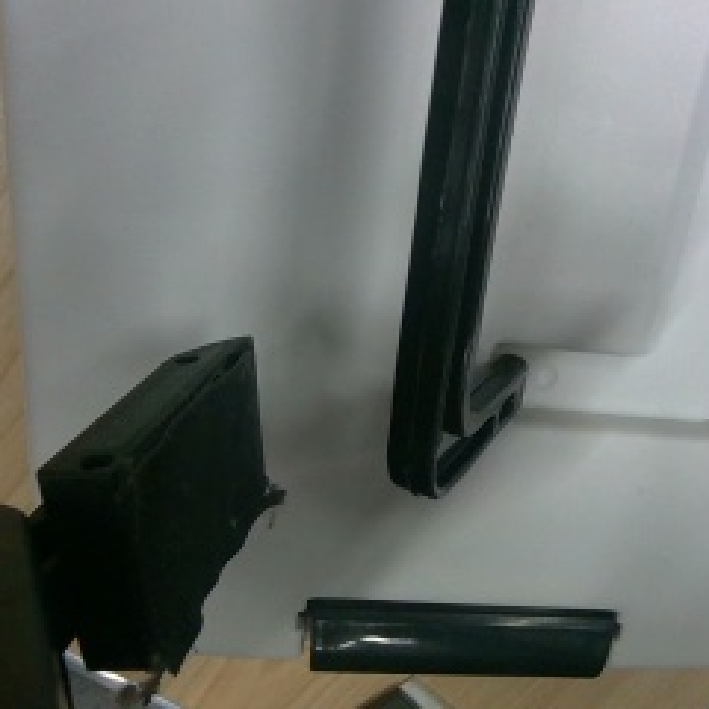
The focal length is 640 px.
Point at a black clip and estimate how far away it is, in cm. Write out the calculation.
Position in the image: (462, 639)
Opposite edges: (307, 634), (609, 645)
Size in pixels = sqrt((609 - 307)^2 + (645 - 634)^2) = 302 px
Real size ≈ 6.9 cm
Depth = focal length * real size / size in pixels = 640 * 6.9 / 302 = 14.6 cm
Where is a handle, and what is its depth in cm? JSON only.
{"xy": [456, 267], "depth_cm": 7.6}
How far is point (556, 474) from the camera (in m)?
0.14
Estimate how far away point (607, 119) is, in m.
0.12
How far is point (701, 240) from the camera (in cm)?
12.6
